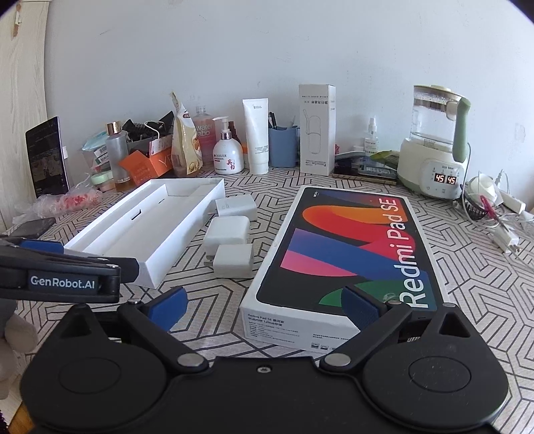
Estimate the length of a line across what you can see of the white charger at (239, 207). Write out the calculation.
Actual size: about 6.1 cm
Endpoints: (217, 207), (256, 207)
Size in pixels = 256 - 217 = 39 px
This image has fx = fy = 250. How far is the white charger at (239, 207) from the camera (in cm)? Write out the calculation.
Distance from the camera = focal length * actual size / size in pixels = 250 * 6.1 / 39 = 39.1 cm
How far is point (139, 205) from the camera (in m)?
0.407
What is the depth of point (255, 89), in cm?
60.2
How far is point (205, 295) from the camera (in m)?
0.253
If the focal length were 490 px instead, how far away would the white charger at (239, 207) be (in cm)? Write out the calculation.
Distance from the camera = focal length * actual size / size in pixels = 490 * 6.1 / 39 = 76.6 cm
